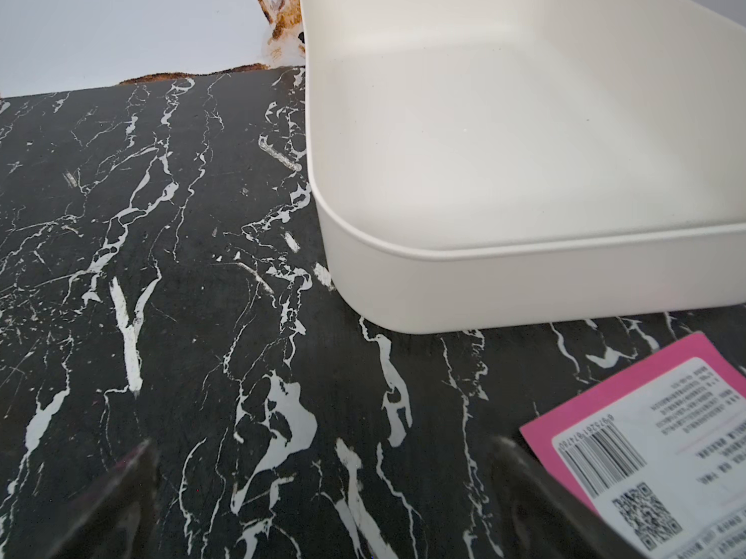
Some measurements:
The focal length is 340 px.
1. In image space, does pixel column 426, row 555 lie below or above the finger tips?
below
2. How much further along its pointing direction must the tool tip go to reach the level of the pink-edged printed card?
3 centimetres
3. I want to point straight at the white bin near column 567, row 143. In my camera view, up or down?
up
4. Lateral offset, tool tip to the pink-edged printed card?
right by 15 centimetres
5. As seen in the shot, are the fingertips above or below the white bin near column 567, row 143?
below
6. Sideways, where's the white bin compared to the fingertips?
right by 19 centimetres
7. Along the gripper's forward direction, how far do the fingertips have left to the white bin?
22 centimetres
